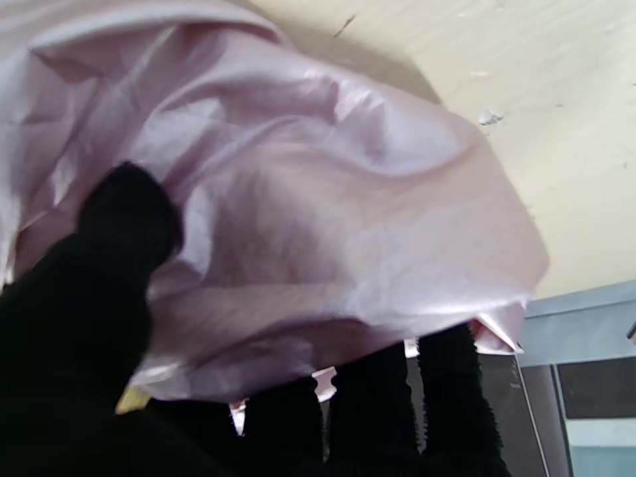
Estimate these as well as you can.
Comparing the surface at [576, 130] and the surface at [614, 336], the more distant object is the surface at [614, 336].
Comparing the surface at [462, 51] and the surface at [631, 238], the more distant object is the surface at [631, 238].
Comparing the surface at [580, 52] and the surface at [595, 381], the more distant object is the surface at [595, 381].
